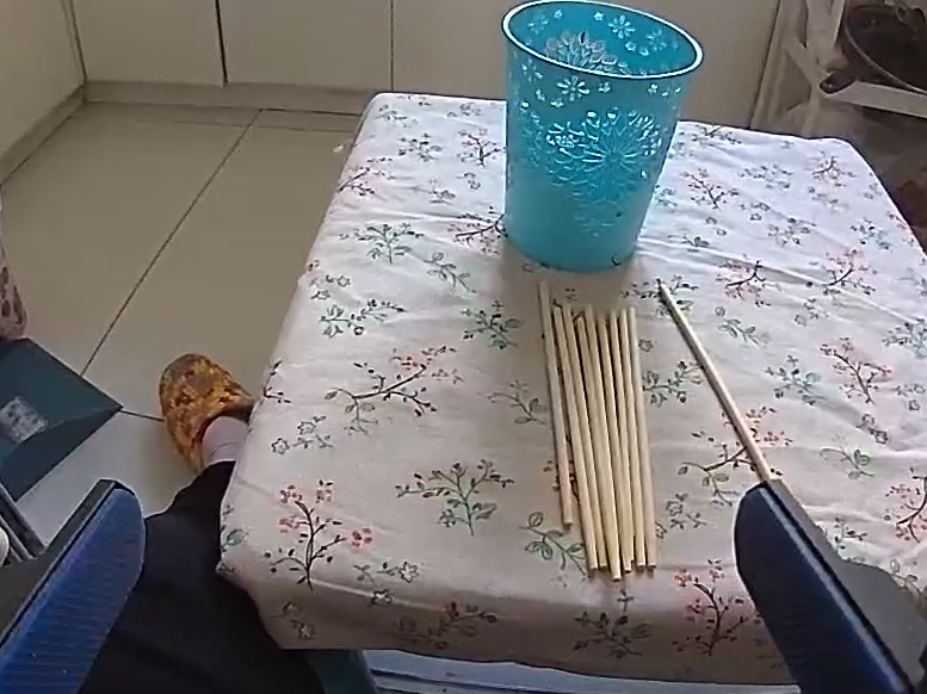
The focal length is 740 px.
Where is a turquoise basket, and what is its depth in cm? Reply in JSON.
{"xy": [609, 111], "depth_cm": 42.1}
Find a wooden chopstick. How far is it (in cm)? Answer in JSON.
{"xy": [668, 299], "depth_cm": 49.0}
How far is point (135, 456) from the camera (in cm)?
89.3
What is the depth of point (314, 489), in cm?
36.4
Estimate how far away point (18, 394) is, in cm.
93.2
